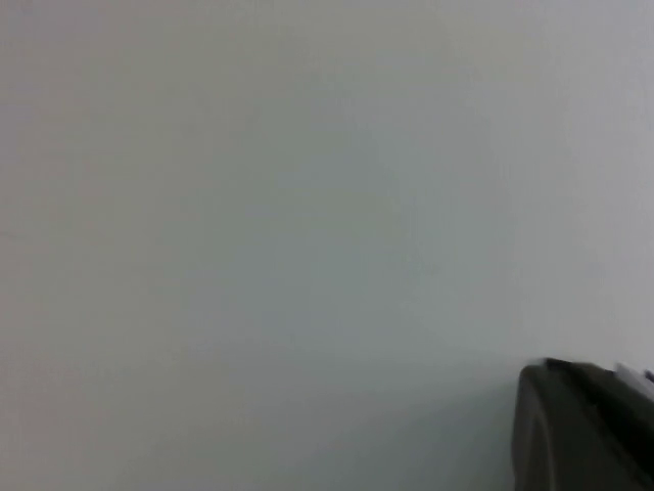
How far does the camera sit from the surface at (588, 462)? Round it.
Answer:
0.08 meters or so.
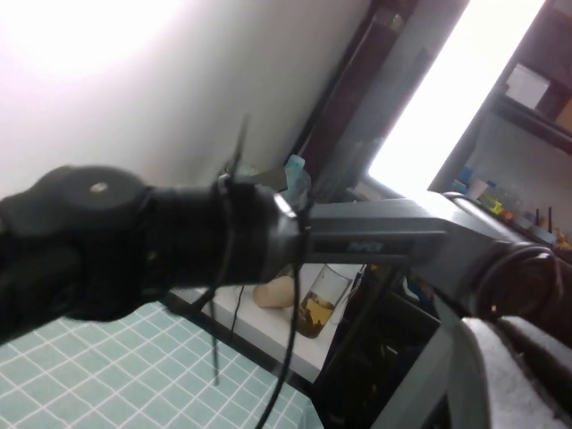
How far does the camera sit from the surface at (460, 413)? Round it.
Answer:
0.11 meters or so.
